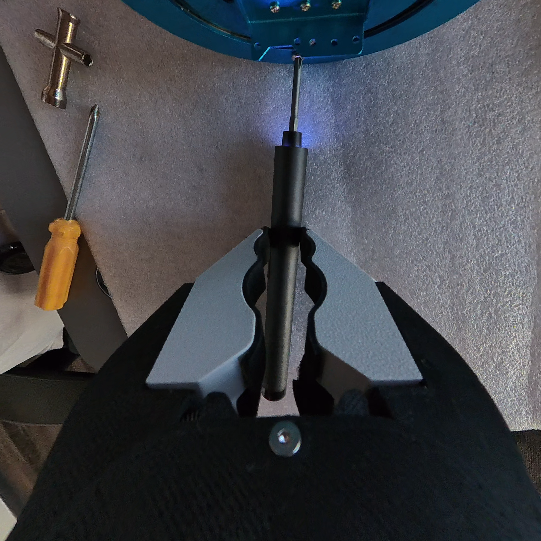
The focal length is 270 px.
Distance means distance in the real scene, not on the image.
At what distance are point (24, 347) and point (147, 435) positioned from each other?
13.17 inches

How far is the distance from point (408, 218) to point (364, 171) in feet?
0.115

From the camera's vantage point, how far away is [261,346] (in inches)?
3.13

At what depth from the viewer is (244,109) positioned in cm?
13.7

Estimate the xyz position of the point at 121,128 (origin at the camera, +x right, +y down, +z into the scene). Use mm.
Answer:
(-84, -82, 156)

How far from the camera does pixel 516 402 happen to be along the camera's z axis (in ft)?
0.530

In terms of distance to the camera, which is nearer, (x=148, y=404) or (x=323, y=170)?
(x=148, y=404)

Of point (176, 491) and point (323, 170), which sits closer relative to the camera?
point (176, 491)

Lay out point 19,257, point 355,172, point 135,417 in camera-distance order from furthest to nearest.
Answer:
point 19,257 → point 355,172 → point 135,417

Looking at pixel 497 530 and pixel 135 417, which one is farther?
pixel 135 417

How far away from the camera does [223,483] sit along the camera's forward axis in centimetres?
4.8

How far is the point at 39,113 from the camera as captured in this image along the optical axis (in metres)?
0.163

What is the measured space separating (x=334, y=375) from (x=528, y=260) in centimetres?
14.0

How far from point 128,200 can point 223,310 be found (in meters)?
0.125

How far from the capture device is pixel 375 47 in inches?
3.96

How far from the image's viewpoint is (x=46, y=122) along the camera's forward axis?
0.539 ft

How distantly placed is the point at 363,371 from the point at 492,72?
0.146 m

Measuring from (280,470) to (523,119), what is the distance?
0.556 feet

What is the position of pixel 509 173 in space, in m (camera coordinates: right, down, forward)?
(0.119, -0.048, 0.120)

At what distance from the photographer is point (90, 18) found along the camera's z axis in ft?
0.454

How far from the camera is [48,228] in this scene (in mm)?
176

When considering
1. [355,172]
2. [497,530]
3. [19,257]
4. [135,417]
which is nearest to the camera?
[497,530]

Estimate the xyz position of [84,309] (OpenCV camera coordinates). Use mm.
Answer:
(-138, 28, 215)
